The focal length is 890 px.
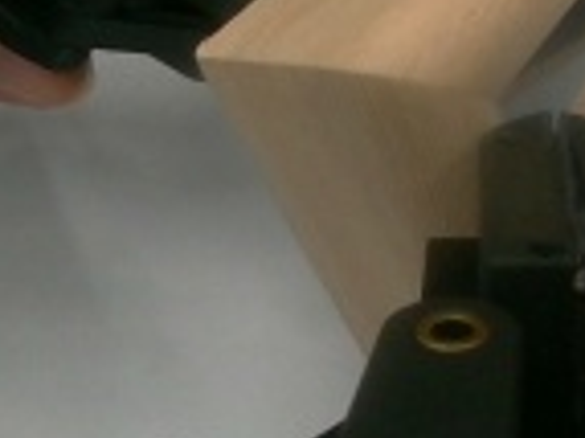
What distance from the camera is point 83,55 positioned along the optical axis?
135mm

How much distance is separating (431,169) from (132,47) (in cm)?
6.1

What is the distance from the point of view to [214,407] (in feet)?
0.648

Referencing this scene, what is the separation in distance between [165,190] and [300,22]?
14.4cm

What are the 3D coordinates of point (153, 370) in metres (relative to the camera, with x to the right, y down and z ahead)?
(-0.029, 0.032, 0.204)

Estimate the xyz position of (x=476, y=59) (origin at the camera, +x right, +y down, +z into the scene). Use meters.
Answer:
(0.018, -0.016, 0.086)

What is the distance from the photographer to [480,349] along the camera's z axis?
6.8cm

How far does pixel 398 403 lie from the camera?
0.209 feet

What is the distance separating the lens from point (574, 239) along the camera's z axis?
7.3cm

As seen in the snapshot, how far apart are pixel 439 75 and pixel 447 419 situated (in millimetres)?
36

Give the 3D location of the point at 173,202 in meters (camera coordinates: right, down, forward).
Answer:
(-0.028, -0.005, 0.231)

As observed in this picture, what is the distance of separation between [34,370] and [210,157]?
6.6cm

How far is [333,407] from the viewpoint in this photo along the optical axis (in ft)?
0.638

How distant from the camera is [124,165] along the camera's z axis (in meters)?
0.240

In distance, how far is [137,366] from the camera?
20.5 cm

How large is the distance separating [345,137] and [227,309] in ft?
0.415

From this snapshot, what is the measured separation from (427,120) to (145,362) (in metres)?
0.134

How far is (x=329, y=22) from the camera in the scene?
92 mm
